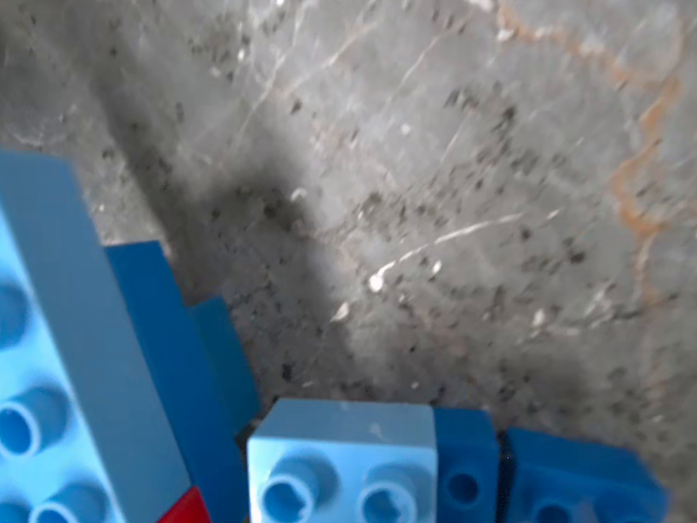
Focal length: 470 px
**Question:** Looking at this photo, is the surface at column 677, row 217 farther from the camera than the surface at column 167, row 237? (Y/N)
**Answer:** N.

**Question:** How far off is the surface at column 16, row 267 from whoever took this picture?
**Answer:** About 74 millimeters.

**Question:** What's the depth to the surface at column 62, row 509?
**Answer:** The depth is 72 millimeters.

**Question:** Depth estimate for the surface at column 325, row 165, please.
**Answer:** I'd say 120 millimeters.

